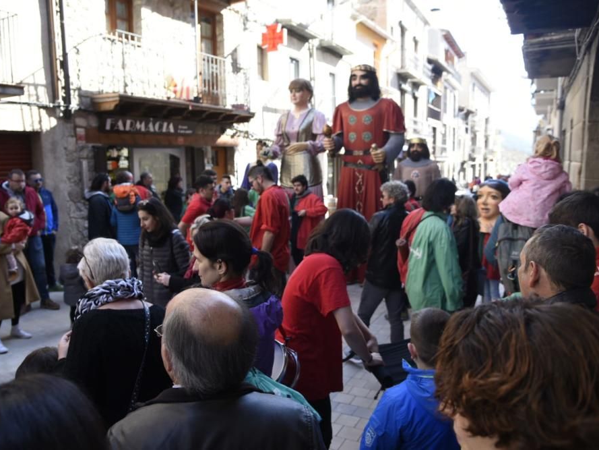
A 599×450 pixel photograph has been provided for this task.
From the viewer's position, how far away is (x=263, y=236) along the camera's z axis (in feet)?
16.2

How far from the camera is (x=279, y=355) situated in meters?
2.27

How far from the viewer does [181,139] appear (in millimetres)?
11575

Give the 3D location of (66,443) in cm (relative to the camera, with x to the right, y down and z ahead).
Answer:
(-39, 37, 86)

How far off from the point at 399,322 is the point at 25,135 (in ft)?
23.6

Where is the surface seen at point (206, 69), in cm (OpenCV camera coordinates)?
(-219, -365, 1214)

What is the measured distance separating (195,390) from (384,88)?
932 inches

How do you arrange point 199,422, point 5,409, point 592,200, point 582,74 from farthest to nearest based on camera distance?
point 582,74 → point 592,200 → point 199,422 → point 5,409

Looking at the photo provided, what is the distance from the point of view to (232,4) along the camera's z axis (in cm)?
1267

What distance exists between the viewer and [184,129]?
11538 mm

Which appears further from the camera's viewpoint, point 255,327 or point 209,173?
point 209,173

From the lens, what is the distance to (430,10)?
31.5 m

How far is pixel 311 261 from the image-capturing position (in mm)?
2579

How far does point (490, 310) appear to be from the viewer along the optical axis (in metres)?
1.02

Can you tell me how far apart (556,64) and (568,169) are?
1.90m

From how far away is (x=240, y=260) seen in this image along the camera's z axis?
2.40m

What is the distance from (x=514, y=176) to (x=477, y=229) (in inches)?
33.0

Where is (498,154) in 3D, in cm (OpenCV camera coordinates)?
(2480, -881, 6526)

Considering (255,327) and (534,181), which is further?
(534,181)

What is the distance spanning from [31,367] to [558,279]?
2208 millimetres

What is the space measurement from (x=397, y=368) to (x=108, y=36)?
8.69 metres

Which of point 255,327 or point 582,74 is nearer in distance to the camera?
point 255,327

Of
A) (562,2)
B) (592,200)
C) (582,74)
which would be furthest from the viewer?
(582,74)
